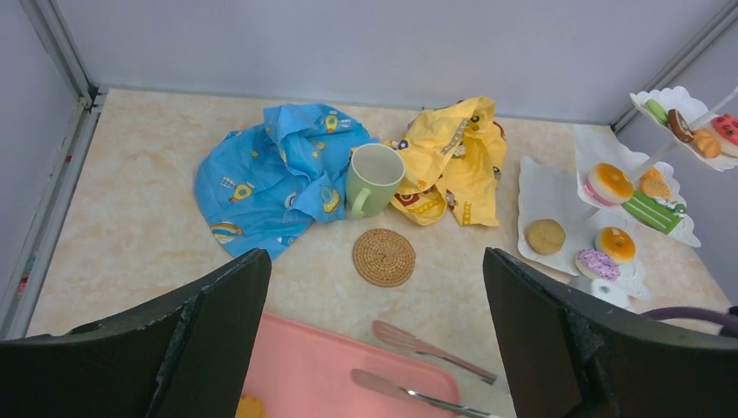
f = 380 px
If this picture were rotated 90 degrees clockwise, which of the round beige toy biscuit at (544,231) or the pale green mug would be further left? The round beige toy biscuit.
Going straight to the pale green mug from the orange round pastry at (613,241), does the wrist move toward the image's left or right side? Left.
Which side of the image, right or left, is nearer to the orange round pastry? Right.
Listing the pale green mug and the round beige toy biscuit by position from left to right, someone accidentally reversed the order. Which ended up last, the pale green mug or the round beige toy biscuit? The pale green mug.
